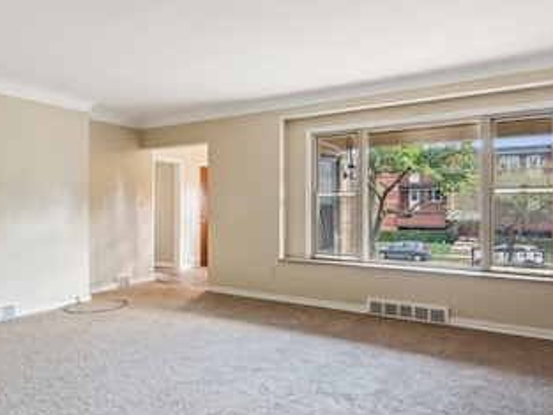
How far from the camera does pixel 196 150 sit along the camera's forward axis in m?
8.77

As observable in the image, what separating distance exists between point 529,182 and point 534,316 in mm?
1223

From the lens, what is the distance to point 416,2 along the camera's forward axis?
3.29m

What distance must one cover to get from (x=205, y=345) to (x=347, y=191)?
2718 mm

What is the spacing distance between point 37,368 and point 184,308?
2286 millimetres

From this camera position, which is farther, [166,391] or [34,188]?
[34,188]

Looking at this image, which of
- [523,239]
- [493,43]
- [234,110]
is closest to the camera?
[493,43]

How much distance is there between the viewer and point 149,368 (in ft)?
11.2

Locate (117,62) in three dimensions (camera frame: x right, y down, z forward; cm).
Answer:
(-144, -131, 414)

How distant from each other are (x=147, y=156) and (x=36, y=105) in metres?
2.31

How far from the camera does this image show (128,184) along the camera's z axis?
22.2 feet

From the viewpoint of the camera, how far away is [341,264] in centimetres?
566

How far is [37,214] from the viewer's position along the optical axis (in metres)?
4.91

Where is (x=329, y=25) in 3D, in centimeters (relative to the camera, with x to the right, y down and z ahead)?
(34, -130, 359)

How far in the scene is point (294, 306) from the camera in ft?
18.9

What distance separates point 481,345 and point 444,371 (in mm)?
894

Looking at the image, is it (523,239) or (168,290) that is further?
(168,290)

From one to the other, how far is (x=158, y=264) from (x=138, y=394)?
5797mm

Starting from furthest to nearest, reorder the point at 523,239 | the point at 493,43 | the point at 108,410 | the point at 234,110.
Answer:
the point at 234,110, the point at 523,239, the point at 493,43, the point at 108,410

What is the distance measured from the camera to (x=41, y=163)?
495cm

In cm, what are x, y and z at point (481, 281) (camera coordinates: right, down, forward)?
(185, 70, 509)

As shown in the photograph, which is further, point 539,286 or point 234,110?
point 234,110

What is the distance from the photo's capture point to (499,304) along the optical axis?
5.01m
